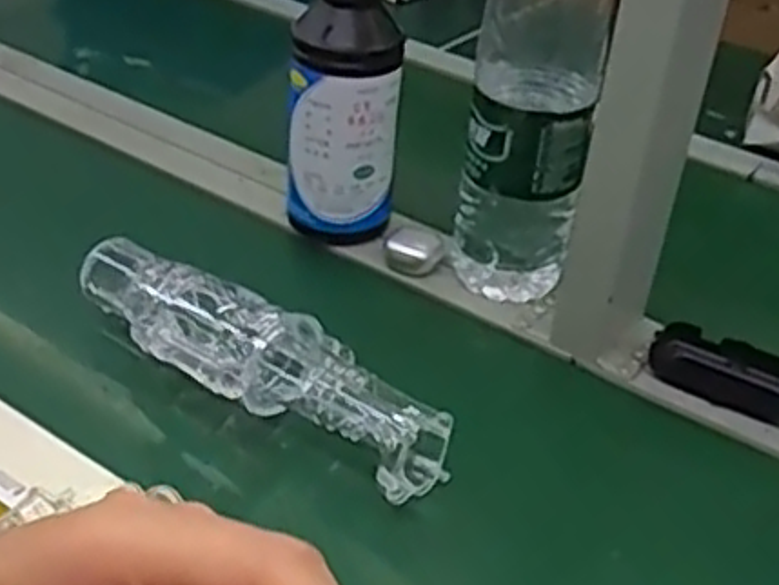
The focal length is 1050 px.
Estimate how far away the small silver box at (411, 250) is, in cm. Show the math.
Endpoints: (383, 250), (447, 250)
True span ≈ 5.2 cm
Span in the image = 447 - 383 = 64 px
Distance = focal length * true span / span in the image = 1050 * 5.2 / 64 = 85.3 cm
